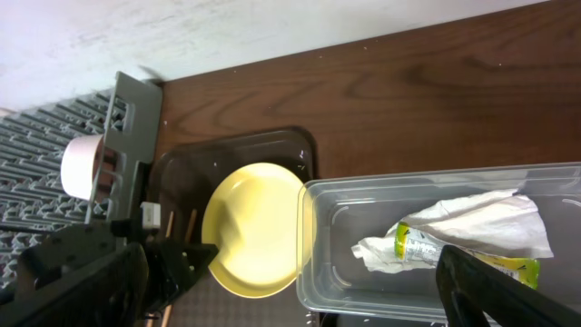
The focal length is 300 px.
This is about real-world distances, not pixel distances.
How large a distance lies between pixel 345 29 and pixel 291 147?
0.203 m

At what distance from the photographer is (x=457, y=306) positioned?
0.274 feet

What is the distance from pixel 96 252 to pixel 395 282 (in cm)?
32.2

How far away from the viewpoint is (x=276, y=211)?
0.433m

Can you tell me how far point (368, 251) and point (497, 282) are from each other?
0.302 meters

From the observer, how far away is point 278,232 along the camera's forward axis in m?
0.423

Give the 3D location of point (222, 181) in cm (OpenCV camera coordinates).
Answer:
(-10.6, 3.1, 48.3)

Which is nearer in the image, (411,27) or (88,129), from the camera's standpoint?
(411,27)

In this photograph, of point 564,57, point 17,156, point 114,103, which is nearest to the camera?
point 564,57

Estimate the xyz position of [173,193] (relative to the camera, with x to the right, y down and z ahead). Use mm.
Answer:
(-197, 55, 509)

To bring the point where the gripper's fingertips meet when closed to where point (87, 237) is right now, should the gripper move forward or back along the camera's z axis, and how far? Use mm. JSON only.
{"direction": "forward", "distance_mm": 180}

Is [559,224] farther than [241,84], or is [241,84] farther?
[241,84]

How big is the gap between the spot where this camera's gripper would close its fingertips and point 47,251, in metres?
0.259

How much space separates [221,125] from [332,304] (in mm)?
340

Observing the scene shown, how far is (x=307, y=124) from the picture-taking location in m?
0.463

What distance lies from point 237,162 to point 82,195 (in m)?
0.250

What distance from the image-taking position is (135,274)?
8.9cm

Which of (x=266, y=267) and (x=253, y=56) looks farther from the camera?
(x=253, y=56)

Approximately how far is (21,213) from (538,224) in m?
0.896

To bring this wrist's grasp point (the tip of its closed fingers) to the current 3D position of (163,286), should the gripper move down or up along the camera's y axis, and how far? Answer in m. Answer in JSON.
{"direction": "down", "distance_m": 0.102}

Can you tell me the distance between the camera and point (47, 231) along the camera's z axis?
1.910ft

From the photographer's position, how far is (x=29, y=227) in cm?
60.0

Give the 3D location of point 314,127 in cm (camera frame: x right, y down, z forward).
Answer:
(4.1, -5.4, 45.7)

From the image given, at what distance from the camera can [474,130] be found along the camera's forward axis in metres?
0.377

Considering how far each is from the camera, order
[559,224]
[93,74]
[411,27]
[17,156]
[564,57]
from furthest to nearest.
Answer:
1. [17,156]
2. [93,74]
3. [411,27]
4. [564,57]
5. [559,224]

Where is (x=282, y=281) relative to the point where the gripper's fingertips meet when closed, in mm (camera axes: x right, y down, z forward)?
(-7, 126, 303)

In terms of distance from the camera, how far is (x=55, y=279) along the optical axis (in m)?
0.234
